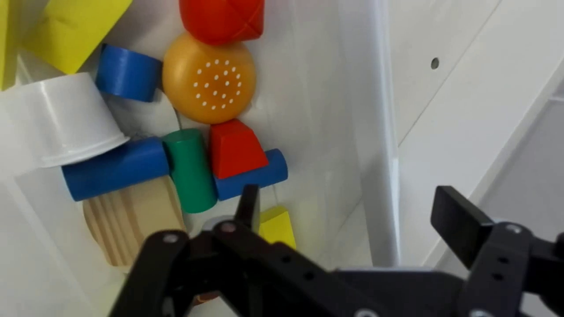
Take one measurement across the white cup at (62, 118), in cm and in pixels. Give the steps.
Real size ≈ 4.6 cm
Edges: (43, 80), (84, 160)
Size in pixels = sqrt((84 - 43)^2 + (160 - 80)^2) = 90 px
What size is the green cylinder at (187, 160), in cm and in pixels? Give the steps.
Real size ≈ 6.4 cm
Edges: (180, 130), (200, 212)
Size in pixels = sqrt((200 - 180)^2 + (212 - 130)^2) = 84 px
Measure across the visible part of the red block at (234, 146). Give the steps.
Real size ≈ 4.2 cm
Edges: (226, 121), (242, 172)
Size in pixels = sqrt((242 - 226)^2 + (172 - 121)^2) = 53 px
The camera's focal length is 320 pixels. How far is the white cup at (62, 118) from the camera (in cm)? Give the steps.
Distance from the camera = focal length * real size / size in pixels = 320 * 4.6 / 90 = 16.4 cm
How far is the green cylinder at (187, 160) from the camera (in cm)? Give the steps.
Distance from the camera = focal length * real size / size in pixels = 320 * 6.4 / 84 = 24.4 cm
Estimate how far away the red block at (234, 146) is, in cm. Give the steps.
Distance from the camera = focal length * real size / size in pixels = 320 * 4.2 / 53 = 25.4 cm
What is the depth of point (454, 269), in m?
0.297
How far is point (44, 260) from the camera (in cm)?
23.7
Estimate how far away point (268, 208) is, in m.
0.319
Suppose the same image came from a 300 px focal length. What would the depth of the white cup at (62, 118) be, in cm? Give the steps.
Distance from the camera = focal length * real size / size in pixels = 300 * 4.6 / 90 = 15.3 cm
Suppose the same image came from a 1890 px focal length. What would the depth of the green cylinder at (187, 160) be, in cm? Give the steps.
Distance from the camera = focal length * real size / size in pixels = 1890 * 6.4 / 84 = 144.0 cm
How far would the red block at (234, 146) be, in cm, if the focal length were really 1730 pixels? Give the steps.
Distance from the camera = focal length * real size / size in pixels = 1730 * 4.2 / 53 = 137.1 cm
